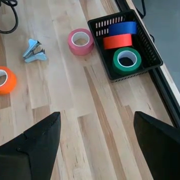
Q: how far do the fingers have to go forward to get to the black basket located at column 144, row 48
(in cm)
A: 27.4 centimeters
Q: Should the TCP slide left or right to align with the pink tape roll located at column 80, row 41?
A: left
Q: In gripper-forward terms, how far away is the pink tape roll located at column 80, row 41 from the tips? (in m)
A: 0.331 meters
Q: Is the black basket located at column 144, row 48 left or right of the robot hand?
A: right
